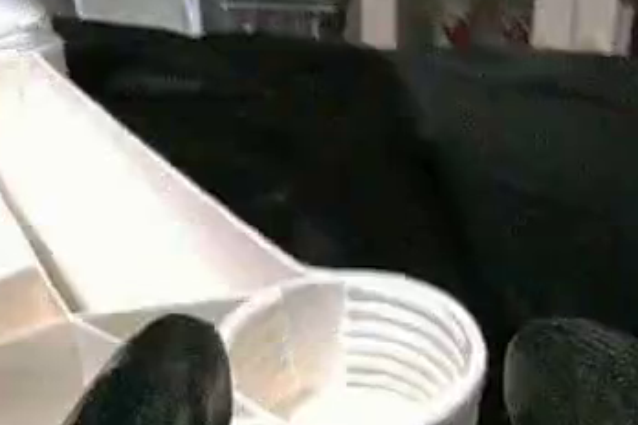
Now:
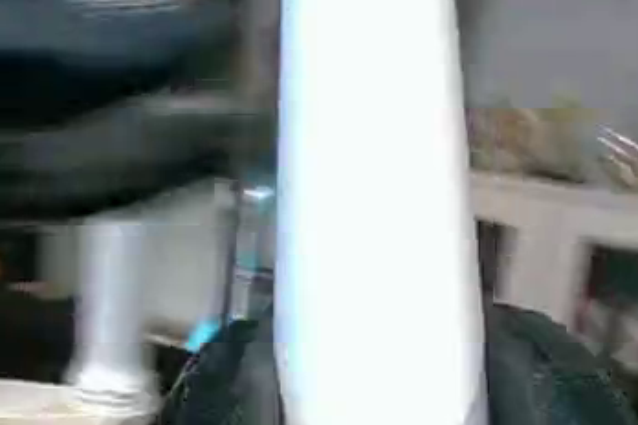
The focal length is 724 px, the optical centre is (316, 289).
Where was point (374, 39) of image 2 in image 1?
out of view
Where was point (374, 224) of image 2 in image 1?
out of view
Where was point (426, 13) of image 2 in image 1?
out of view
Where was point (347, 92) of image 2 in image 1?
out of view
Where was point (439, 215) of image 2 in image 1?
out of view
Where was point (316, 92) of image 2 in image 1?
out of view
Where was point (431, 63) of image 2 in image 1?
out of view
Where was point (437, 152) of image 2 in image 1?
out of view
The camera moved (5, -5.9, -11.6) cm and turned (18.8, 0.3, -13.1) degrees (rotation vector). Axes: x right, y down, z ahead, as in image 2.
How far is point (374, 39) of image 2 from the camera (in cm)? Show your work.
Match in image 1: out of view, so can't triangulate
Depth by eye ~ 11.1 cm
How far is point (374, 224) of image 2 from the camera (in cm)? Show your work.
Match in image 1: out of view, so can't triangulate
Depth by eye ~ 10.2 cm
